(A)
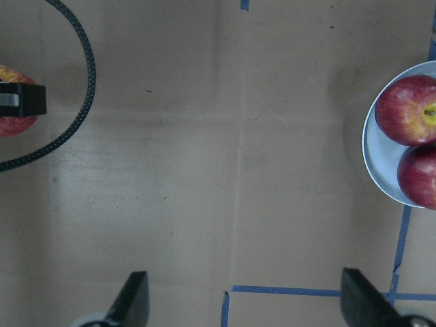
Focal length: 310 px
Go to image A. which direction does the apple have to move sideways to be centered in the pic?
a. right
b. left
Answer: b
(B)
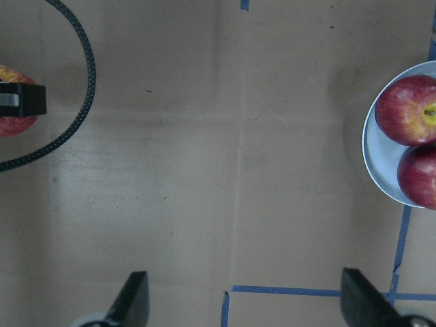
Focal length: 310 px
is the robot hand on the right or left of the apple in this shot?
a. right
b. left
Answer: b
